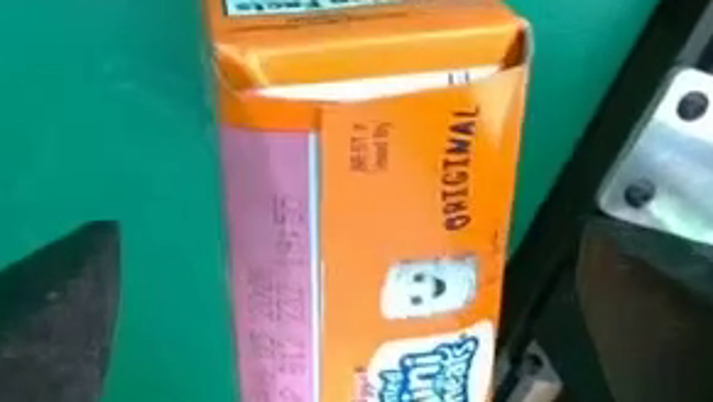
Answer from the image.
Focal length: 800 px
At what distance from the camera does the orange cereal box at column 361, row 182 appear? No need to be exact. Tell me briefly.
It's about 4 inches away.
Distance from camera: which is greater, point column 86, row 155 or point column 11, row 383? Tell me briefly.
The more distant is point column 86, row 155.
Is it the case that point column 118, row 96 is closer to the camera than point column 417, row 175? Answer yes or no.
no
